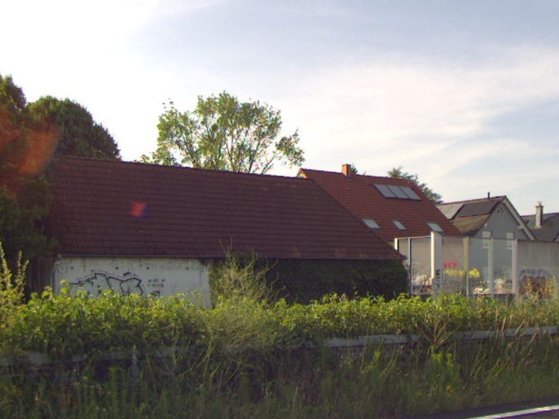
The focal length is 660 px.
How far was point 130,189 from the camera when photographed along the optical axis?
27.3 metres

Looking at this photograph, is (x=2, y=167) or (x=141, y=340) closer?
(x=141, y=340)

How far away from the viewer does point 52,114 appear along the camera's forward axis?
5455cm

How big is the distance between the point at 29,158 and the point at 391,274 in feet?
58.0

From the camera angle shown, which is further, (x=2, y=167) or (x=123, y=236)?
(x=123, y=236)

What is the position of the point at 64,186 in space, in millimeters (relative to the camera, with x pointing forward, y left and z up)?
(25830, 8554, 898)

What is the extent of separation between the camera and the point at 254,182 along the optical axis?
3145 cm

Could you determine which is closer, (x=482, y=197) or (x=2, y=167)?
(x=2, y=167)

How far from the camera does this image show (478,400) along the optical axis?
24.4 feet

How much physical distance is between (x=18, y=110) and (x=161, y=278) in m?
8.13

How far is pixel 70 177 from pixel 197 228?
5.53 m

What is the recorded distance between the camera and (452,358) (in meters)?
8.21

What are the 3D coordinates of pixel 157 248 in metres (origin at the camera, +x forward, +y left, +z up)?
(25.74, 4.86, -1.49)

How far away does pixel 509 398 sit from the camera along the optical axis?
750 centimetres

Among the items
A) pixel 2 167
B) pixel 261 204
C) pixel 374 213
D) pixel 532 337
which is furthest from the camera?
pixel 374 213

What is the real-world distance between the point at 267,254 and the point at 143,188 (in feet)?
19.7

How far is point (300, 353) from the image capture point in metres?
7.31

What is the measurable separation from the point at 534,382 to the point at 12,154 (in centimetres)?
1956

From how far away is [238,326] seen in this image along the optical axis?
22.3 ft

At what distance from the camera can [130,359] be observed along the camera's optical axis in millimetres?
5758

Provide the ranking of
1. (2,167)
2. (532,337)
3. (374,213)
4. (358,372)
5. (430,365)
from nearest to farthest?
(358,372) < (430,365) < (532,337) < (2,167) < (374,213)

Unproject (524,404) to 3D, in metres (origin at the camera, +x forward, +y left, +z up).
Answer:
(7.10, -2.64, -2.03)

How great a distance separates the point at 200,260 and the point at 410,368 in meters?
19.9
